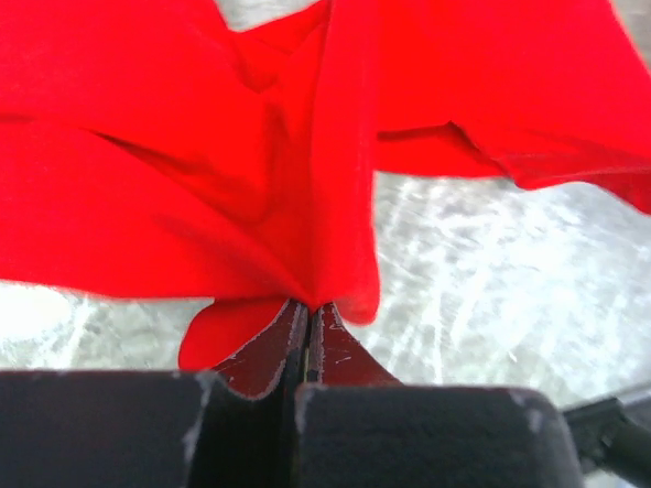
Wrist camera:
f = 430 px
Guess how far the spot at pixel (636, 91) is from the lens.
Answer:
258 mm
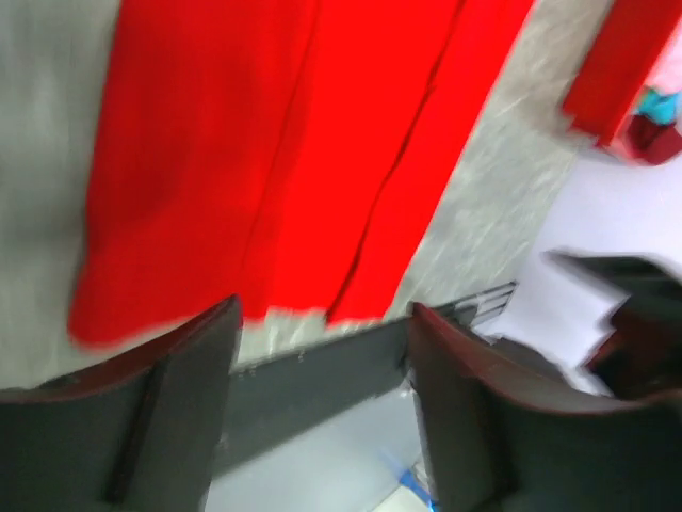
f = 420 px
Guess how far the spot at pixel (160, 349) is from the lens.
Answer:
95 mm
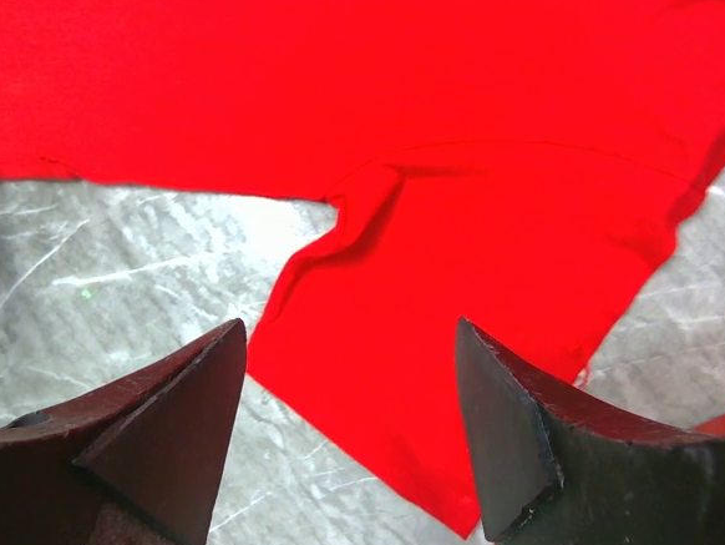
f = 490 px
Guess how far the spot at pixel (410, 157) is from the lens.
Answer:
265 mm
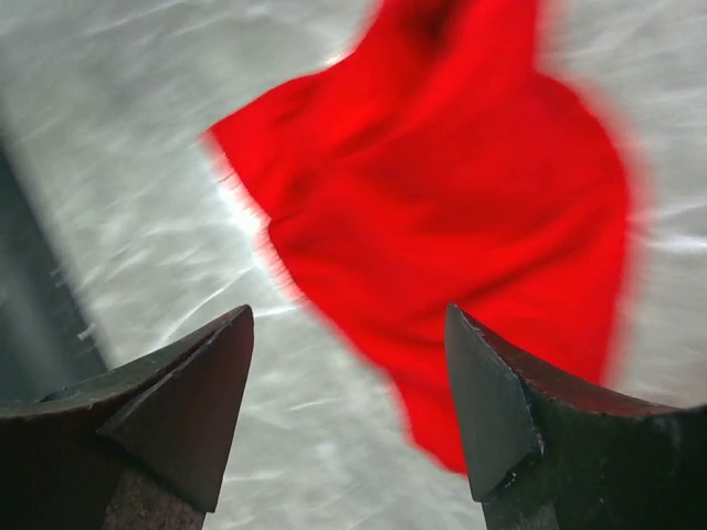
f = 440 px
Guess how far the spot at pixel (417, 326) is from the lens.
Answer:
311 mm
